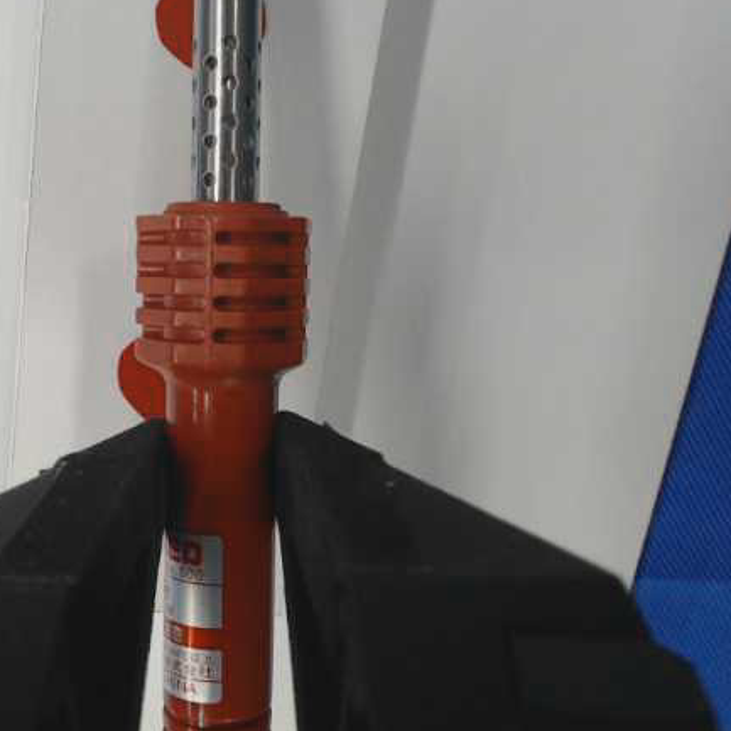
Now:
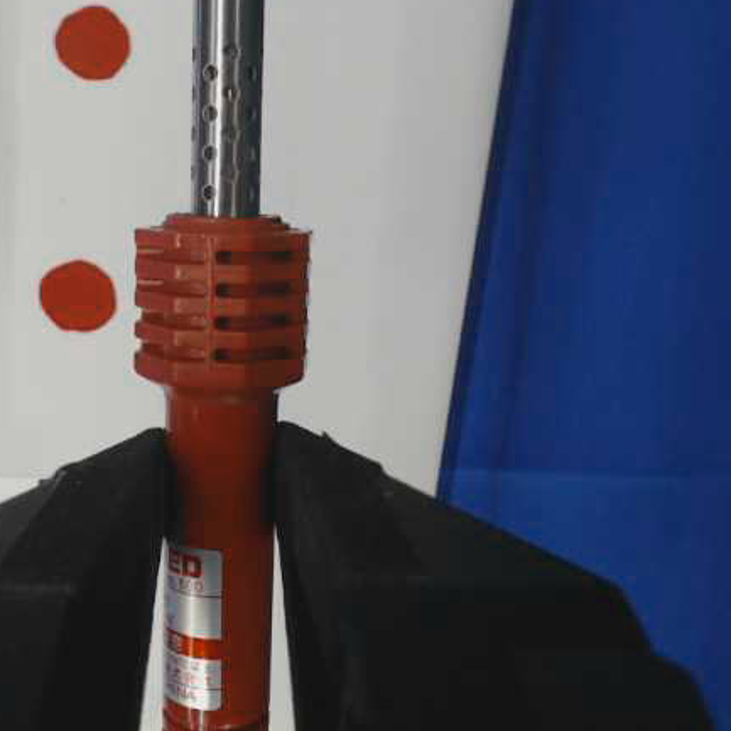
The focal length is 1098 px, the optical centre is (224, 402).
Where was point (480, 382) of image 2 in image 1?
[696, 482]
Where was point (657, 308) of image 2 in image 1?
out of view
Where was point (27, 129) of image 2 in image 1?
[114, 136]
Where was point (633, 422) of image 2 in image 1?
out of view
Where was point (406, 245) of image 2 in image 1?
[618, 303]
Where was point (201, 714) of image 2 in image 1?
moved
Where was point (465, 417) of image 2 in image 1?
[671, 526]
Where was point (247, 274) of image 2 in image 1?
moved
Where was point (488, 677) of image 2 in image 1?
on the gripper
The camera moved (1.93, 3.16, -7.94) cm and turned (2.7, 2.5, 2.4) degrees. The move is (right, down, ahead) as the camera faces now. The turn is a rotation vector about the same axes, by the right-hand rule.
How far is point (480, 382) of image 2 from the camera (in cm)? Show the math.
Same point in image 1: (696, 482)
Lens distortion: small
With the camera's turn undone = (696, 482) rotated by (-2.7, -2.5, -2.4) degrees = (646, 514)
Disparity in x = 646 - 480 = 166 px
Pixels from centre = 646 - 224 = 422 px
Depth = (focal length × move right - pixels from centre × move ahead) / disparity = (1098 × 1.93 - 422 × (-7.94)) / 166 = (2119.14 - (-3350.68)) / 166 = 5469.82 / 166 = 33.0 cm
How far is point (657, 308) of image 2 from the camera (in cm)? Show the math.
Same point in image 1: out of view, so can't triangulate
Depth by eye ≈ 33.3 cm
